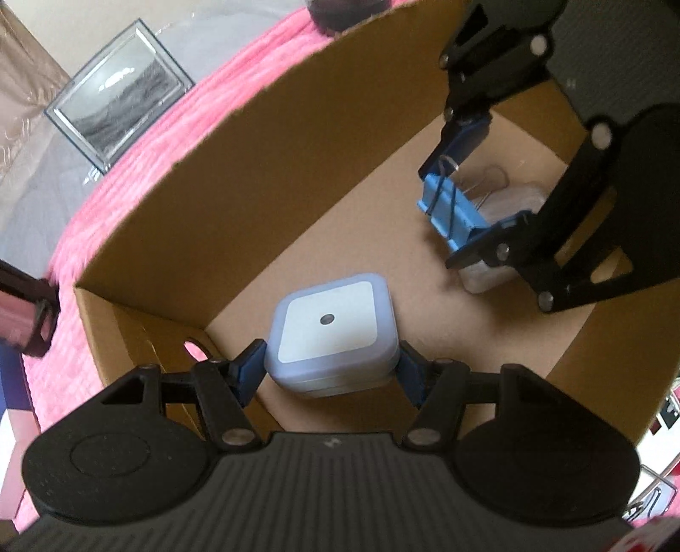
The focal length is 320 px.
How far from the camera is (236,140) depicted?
146 millimetres

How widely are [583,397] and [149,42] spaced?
0.65m

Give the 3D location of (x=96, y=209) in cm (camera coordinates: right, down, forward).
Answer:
(-33.2, -8.4, 35.1)

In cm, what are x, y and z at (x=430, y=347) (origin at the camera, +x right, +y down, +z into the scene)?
(6.6, 5.3, 20.2)

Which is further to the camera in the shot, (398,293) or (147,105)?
(147,105)

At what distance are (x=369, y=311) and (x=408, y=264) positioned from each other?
88 millimetres

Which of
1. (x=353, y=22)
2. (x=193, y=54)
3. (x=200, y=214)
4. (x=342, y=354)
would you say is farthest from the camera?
(x=193, y=54)

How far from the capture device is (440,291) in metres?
0.21

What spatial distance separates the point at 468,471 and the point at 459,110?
14.2 centimetres

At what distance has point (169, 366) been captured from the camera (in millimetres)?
152

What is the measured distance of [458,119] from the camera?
0.13m

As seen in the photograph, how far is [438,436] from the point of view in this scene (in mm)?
59

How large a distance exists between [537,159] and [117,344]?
0.33 metres

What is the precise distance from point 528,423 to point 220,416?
0.07 meters

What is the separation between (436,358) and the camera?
0.20 metres

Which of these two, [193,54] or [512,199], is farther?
[193,54]

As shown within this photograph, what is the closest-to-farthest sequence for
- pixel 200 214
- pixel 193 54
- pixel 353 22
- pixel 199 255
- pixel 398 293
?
1. pixel 200 214
2. pixel 199 255
3. pixel 398 293
4. pixel 353 22
5. pixel 193 54

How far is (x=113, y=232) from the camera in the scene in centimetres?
13.0

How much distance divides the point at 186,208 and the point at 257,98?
0.220 ft

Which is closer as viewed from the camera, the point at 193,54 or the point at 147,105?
the point at 147,105

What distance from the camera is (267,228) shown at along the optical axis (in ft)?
0.70

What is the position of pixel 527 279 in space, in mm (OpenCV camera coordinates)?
(80, 4, 113)

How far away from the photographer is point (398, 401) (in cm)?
19.4
